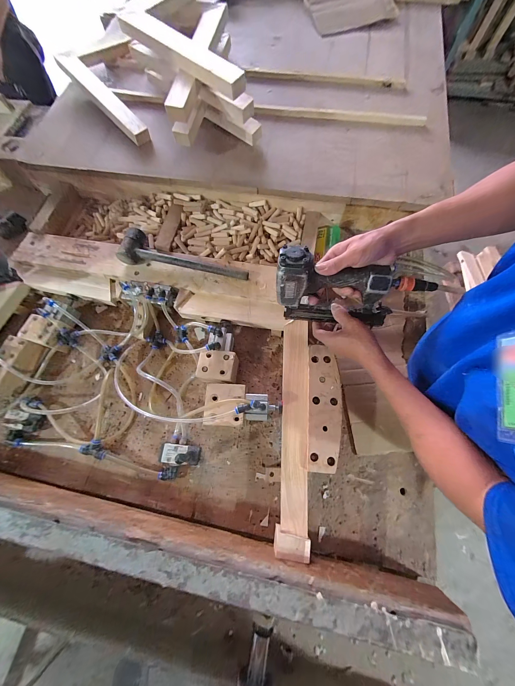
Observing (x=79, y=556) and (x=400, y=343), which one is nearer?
(x=79, y=556)

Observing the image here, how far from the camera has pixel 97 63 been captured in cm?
75.5

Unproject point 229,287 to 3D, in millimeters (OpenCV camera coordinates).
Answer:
(-67, -136, 578)

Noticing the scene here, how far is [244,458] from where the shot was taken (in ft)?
1.647

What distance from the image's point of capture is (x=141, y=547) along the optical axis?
0.379 metres

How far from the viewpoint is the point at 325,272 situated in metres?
0.404

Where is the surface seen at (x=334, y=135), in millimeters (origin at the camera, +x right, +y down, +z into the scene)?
(212, -573, 654)

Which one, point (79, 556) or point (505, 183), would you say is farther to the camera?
point (79, 556)

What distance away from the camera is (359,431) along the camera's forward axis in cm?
50.6

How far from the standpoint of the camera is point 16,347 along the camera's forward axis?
1.776 ft

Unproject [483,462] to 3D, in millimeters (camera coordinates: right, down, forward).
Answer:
(271, 144, 285)

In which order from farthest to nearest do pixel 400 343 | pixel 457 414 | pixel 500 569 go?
pixel 400 343 → pixel 457 414 → pixel 500 569

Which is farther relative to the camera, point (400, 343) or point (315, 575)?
point (400, 343)

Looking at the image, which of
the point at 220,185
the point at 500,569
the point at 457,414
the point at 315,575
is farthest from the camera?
the point at 220,185

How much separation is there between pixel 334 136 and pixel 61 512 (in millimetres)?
1051

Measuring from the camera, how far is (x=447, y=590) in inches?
40.10

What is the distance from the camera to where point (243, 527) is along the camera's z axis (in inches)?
17.93

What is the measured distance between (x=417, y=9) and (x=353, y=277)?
1.167m

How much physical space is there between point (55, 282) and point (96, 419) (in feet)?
1.199

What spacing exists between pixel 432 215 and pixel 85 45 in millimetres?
1724

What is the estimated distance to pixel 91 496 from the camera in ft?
1.558

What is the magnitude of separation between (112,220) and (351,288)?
69.0 cm

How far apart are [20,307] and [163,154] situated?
1.823 feet
